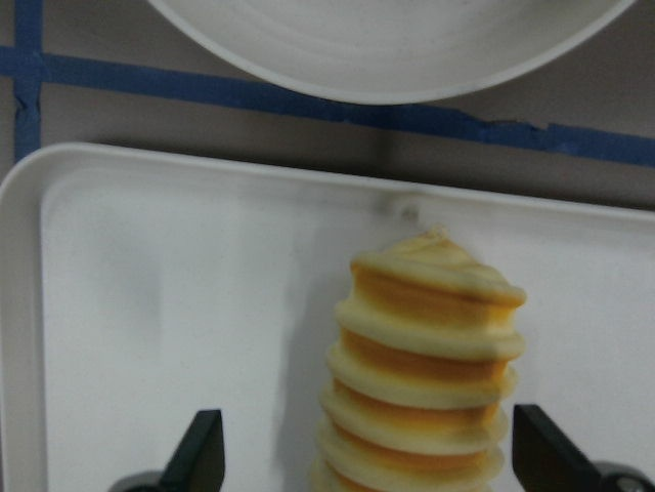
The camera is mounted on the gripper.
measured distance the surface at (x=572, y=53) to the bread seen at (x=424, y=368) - 12 cm
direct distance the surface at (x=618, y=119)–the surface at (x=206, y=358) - 18 cm
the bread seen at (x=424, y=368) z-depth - 14 cm
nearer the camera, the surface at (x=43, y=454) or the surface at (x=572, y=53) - the surface at (x=572, y=53)
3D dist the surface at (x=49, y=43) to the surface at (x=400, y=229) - 14 cm
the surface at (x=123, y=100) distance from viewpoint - 18 cm
